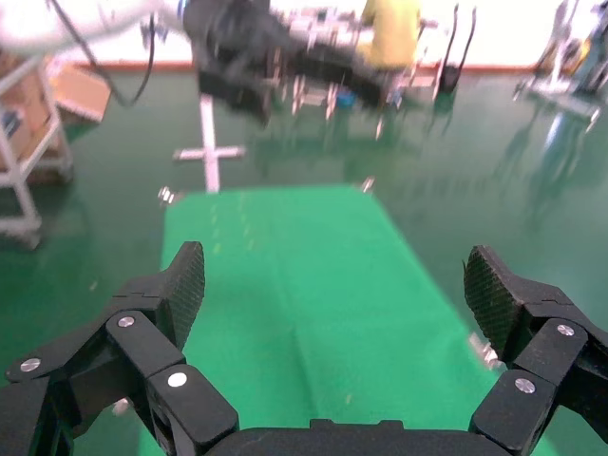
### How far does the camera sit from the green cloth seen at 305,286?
approximately 79.8 centimeters

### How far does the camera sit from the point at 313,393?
approximately 62.8 centimeters

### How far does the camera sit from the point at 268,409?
approximately 61.1 centimeters

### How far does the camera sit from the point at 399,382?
approximately 63.7 centimeters

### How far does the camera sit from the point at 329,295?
approximately 77.5 centimeters

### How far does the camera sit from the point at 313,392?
approximately 63.0 centimeters

